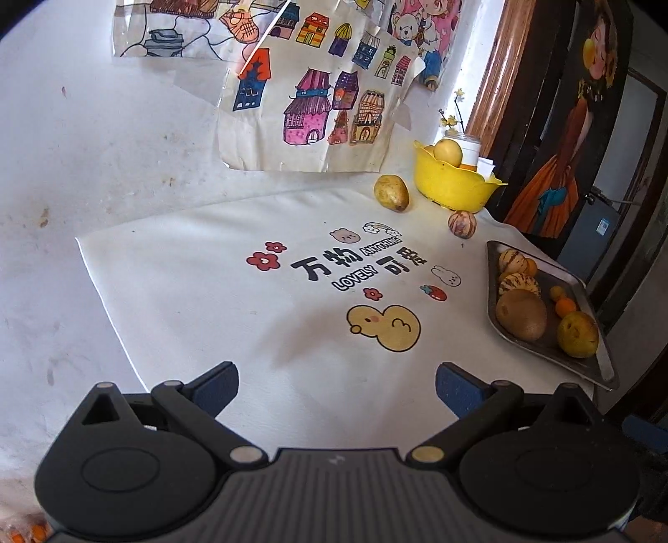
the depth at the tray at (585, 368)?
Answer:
about 26.1 centimetres
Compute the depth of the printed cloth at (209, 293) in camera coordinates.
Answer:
about 22.7 centimetres
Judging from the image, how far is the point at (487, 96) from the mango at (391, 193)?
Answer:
about 41.2 centimetres
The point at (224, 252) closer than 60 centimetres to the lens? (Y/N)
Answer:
Y
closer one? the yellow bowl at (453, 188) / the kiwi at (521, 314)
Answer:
the kiwi
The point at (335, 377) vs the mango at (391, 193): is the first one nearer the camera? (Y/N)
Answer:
Y
